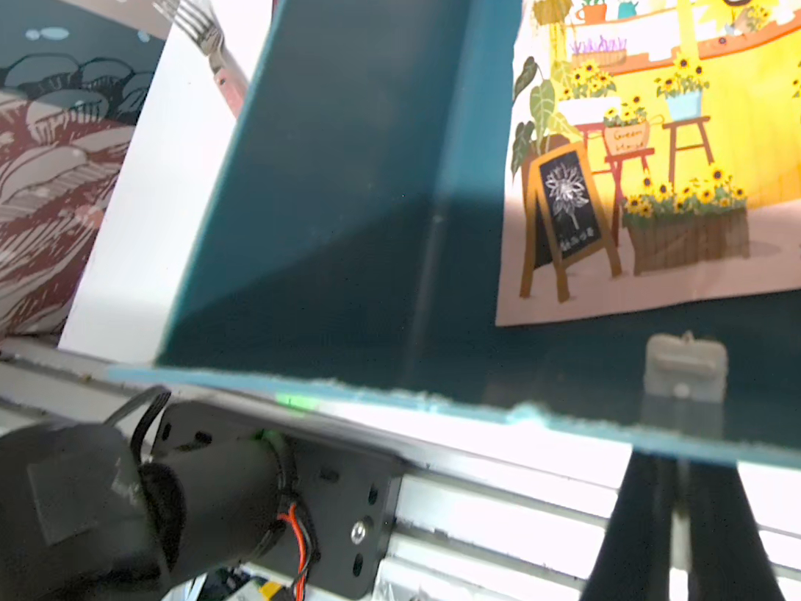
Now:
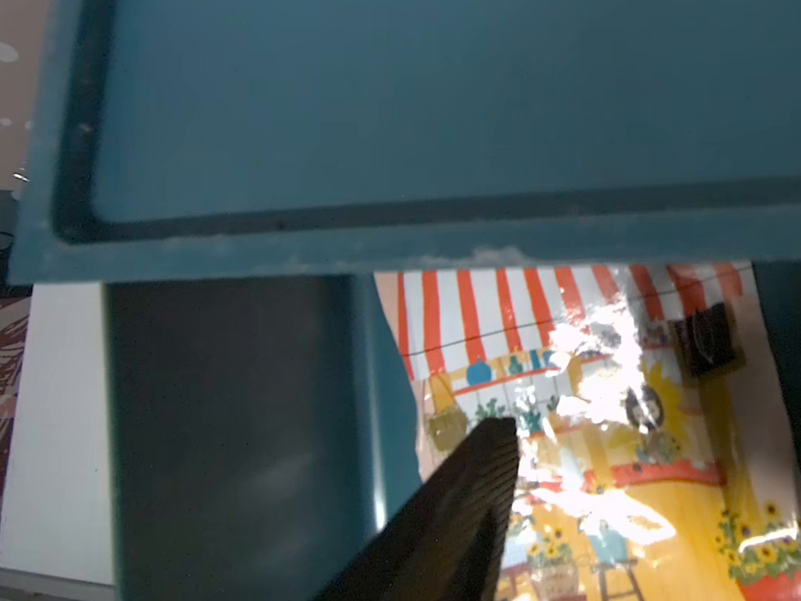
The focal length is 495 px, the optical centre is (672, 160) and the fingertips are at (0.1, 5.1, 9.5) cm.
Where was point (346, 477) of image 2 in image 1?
[443, 83]
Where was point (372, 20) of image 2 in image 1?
out of view
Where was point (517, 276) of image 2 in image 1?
out of view
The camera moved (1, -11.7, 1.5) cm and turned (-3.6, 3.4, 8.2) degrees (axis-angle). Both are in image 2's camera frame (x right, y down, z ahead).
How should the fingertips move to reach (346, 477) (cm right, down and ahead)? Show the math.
In image 1: (443, 83)
Lens distortion: small
With the camera's turn undone = (443, 83) rotated by (3.6, -3.4, -8.2) degrees = (392, 85)
Parallax in y = 85 − 477 = -392 px
Pixels from centre = 85 − 160 = -75 px
Depth = (focal length × move down − pixels from centre × move ahead) / parallax = (495 × (-11.7) − (-75) × 1.5) / (-392) = (-5791.5 − (-112.5)) / (-392) = -5679 / (-392) = 14.5 cm
Right of the camera ≈ -9.6 cm
Down from the camera ≈ 8.7 cm
Offset = (right, down, depth) − fingertips = (-9.6, 8.7, 14.5) − (0.1, 5.1, 9.5) = (-9.7, 3.6, 5.0) cm
Between the fingers? no
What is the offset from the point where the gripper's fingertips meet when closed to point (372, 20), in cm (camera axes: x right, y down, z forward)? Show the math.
In image 1: out of view, so can't triangulate
Depth ≈ 8.0 cm
Right of the camera ≈ -4.9 cm
Down from the camera ≈ -2.1 cm
Offset = (right, down, depth) − fingertips = (-4.9, -2.1, 8.0) − (0.1, 5.1, 9.5) = (-5.0, -7.2, -1.5) cm
Between the fingers? no
